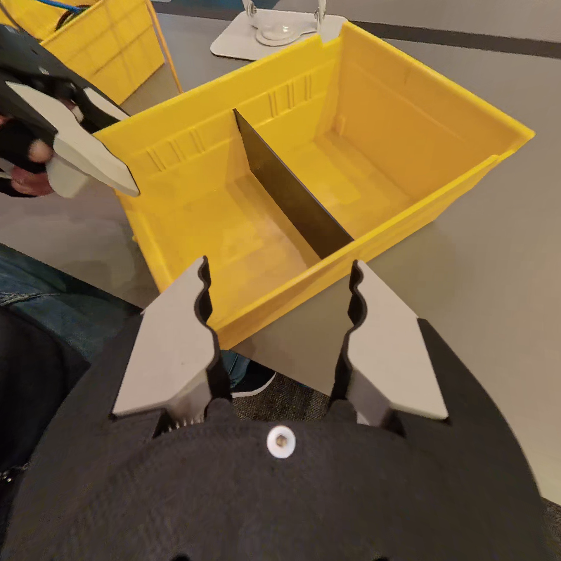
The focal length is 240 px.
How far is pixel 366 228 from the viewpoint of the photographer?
26.2 centimetres

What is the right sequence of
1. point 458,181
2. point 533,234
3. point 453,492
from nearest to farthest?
point 453,492, point 458,181, point 533,234

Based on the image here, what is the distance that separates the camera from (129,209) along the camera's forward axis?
0.697 ft

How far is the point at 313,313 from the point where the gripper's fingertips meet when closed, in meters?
0.099

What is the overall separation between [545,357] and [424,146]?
0.710ft

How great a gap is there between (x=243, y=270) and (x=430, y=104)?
0.757ft

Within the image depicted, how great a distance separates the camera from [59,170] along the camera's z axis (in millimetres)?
183

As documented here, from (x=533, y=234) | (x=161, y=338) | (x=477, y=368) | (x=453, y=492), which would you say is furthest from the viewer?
(x=533, y=234)

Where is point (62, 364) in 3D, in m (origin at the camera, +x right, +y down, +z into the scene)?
(-0.208, 0.081, 0.225)

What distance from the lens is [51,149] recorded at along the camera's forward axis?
0.570 feet

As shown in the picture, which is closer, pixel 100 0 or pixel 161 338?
pixel 161 338

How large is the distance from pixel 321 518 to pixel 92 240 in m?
0.359

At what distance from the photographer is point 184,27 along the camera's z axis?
0.486 metres

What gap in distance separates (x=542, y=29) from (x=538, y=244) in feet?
1.402

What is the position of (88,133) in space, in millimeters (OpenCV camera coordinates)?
(-145, -111, 178)

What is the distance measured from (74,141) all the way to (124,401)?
0.198 metres

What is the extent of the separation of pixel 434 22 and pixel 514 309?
52.4 cm

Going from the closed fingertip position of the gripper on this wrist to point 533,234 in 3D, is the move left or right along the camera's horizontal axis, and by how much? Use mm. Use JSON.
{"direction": "right", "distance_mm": 264}

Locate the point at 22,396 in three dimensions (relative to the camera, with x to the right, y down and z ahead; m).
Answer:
(-0.191, 0.086, 0.175)

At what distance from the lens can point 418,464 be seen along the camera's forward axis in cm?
4.7

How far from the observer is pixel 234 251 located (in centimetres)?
26.7

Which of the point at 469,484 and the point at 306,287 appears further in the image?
the point at 306,287

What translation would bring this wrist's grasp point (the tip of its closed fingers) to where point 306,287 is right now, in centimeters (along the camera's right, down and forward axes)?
(1.9, 2.0, 2.0)

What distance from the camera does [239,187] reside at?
0.985ft

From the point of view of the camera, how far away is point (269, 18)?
46.1 cm

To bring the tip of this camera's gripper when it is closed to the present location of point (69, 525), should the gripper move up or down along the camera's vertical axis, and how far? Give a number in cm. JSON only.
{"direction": "down", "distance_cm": 5.6}

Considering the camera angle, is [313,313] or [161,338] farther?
[313,313]
